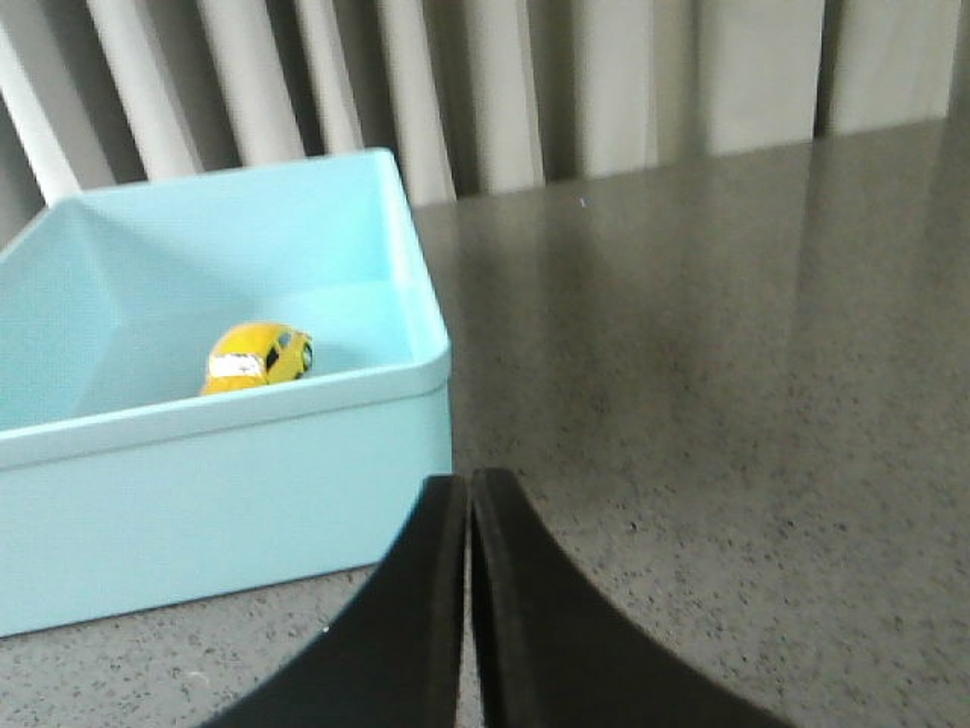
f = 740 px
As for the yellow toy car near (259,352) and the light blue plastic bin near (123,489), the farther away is the yellow toy car.
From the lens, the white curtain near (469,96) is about 70.9 cm away.
